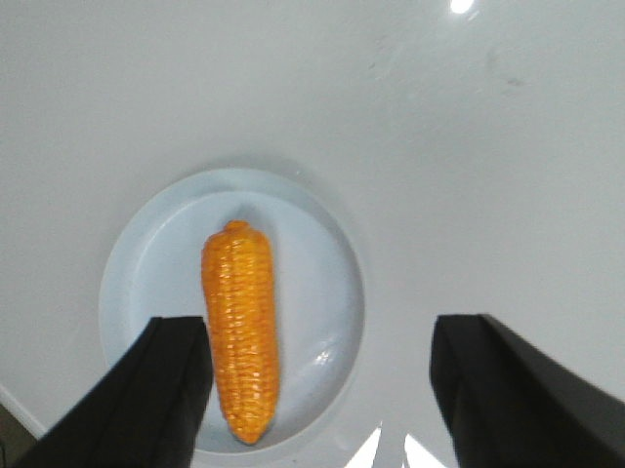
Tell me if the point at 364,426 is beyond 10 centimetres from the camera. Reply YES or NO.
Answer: YES
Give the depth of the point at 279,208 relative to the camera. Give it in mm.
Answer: I'd estimate 330 millimetres.
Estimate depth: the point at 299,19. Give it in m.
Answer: 0.34 metres.
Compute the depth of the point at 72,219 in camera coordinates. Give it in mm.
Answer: Around 359 millimetres.
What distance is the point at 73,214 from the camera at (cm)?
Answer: I'd say 36 centimetres.
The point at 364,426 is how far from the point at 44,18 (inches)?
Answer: Just about 15 inches.
